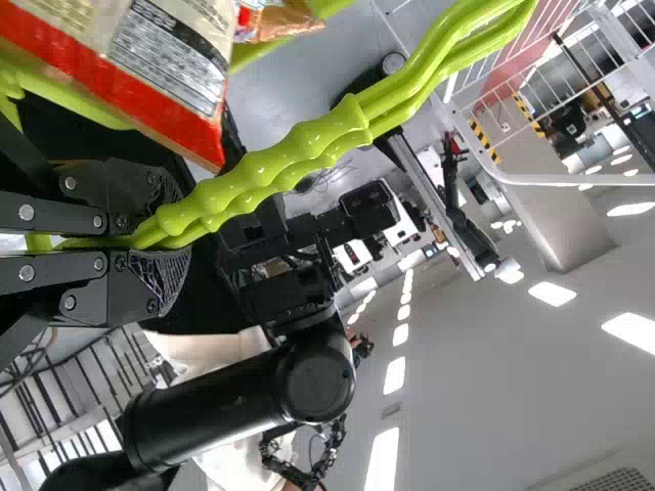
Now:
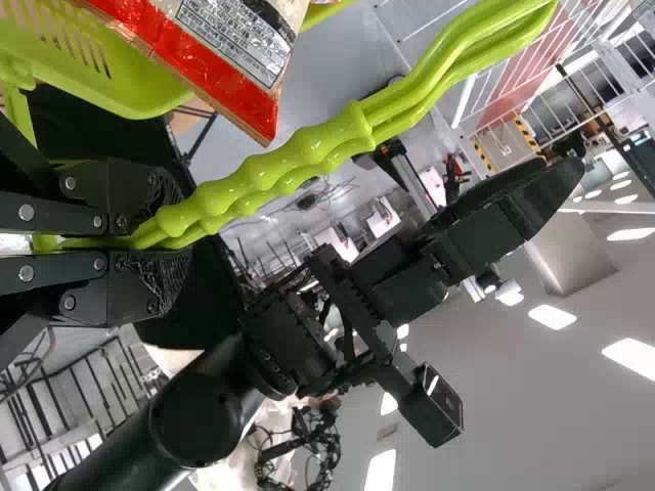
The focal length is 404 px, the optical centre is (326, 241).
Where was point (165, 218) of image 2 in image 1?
moved
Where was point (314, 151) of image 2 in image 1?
moved
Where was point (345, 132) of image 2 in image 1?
moved
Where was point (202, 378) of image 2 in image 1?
moved
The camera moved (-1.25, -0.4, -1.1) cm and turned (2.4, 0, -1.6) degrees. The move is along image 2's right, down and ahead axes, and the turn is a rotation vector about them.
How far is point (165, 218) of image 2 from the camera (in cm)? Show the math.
In image 1: it moved, so can't triangulate
Depth ≈ 16.6 cm
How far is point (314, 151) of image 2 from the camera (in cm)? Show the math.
In image 1: it moved, so can't triangulate
Depth ≈ 15.2 cm
